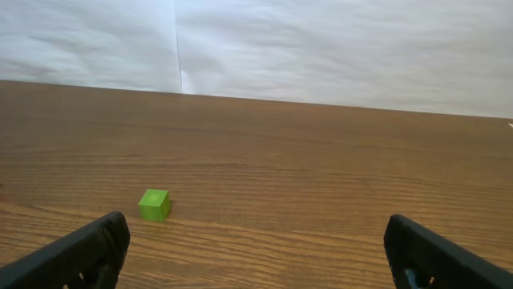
The camera is separated from the green cube by 301 mm.
The breadth of the green cube is about 34 mm.
